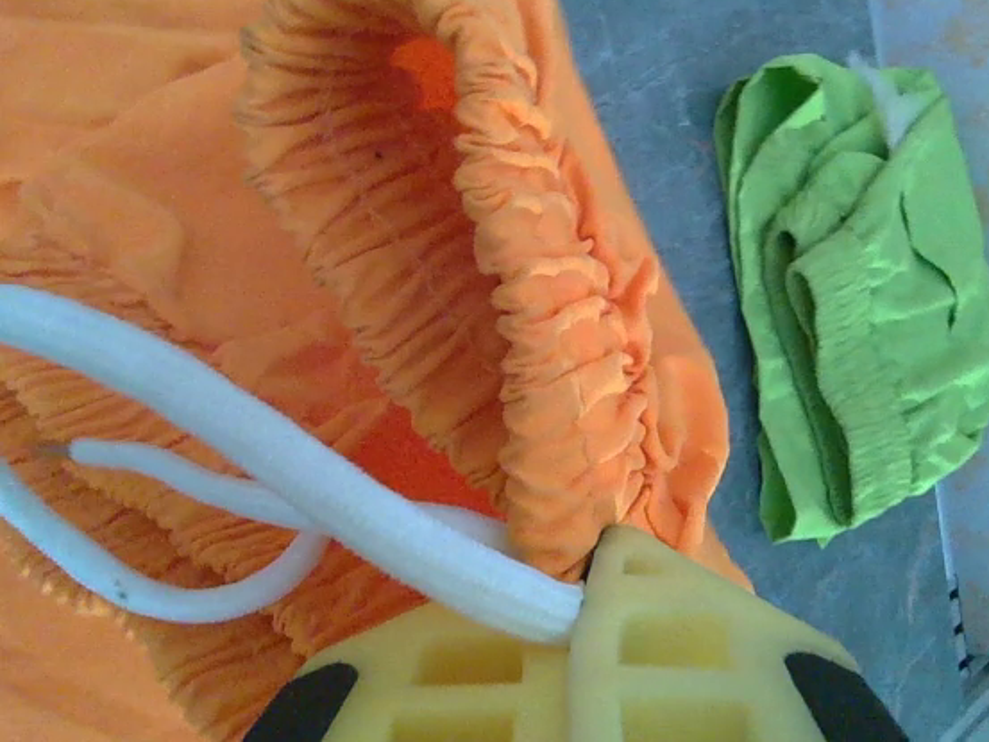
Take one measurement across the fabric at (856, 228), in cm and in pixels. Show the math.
True size ≈ 28.5 cm
Edges: (837, 67), (890, 507)
Apparent size = sqrt((890 - 837)^2 + (507 - 67)^2) = 443 px
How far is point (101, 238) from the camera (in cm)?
20.3
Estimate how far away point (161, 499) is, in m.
0.15
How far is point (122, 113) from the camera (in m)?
0.22
